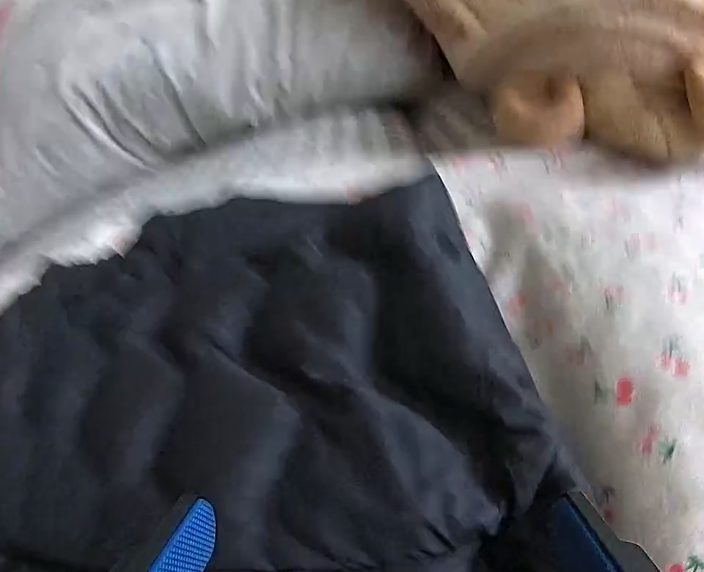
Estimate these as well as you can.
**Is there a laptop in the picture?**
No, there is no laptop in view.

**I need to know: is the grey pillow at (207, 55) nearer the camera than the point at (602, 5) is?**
nope

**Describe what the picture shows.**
A dark quilted piece of fabric lies on a white sheet with a small red and green print, near a pale pillow-like item and something soft and tan, with blue gripper tips at the bottom edge.

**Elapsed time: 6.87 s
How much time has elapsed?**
The elapsed time is 6.87 s.

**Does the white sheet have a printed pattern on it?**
Yes, it does.

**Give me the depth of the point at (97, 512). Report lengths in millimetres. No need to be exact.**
roughly 171 mm

